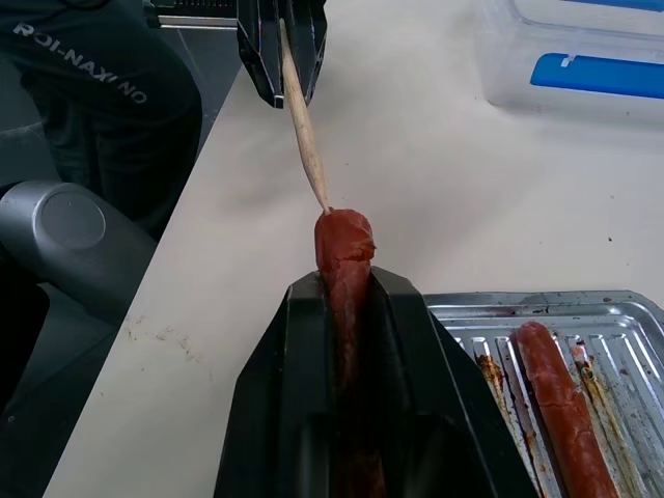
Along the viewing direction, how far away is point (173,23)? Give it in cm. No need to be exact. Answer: 19 centimeters.
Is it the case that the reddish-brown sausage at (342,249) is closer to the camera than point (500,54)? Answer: Yes.
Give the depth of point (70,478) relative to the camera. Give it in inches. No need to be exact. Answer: 6 inches.
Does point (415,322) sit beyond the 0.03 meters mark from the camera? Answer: Yes.
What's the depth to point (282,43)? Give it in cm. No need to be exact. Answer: 14 centimeters.
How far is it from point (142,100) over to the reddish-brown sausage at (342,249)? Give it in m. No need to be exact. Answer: 0.61 meters.
